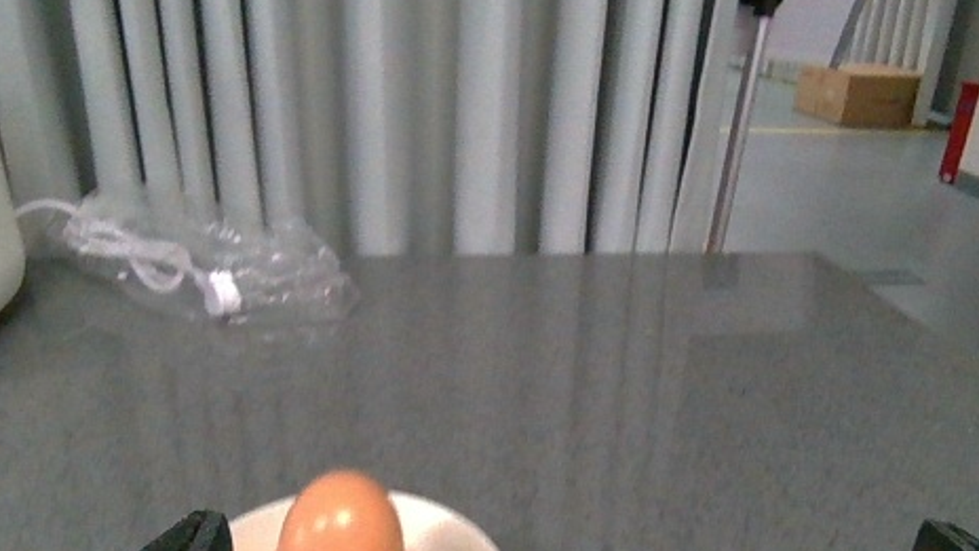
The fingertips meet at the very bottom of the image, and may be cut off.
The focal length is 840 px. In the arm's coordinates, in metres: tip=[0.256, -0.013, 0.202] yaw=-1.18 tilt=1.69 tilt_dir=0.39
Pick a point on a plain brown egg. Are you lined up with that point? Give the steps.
Plain brown egg: at (342, 545)
Where the gripper would land if lowered vertically: below the image
Error right in the image ~ -0.055 m
Error up in the image ~ 0.143 m
Image right, in the arm's axes = (cos(yaw), sin(yaw)) = (cos(-1.18), sin(-1.18)) = (0.381, -0.925)
Image up, in the arm's axes = (-sin(yaw), cos(yaw)) = (0.925, 0.381)
Move = error right * image right + error up * image up = -0.055 * (0.381, -0.925) + 0.143 * (0.925, 0.381) = (0.111, 0.105) m
Goal = tip + move = (0.256, -0.013) + (0.111, 0.105) = (0.367, 0.092) m
Length of the move = sqrt(0.111**2 + 0.105**2) = 0.153 m
Lined up (within 0.02 m)? 0.153 >= 0.02, so no
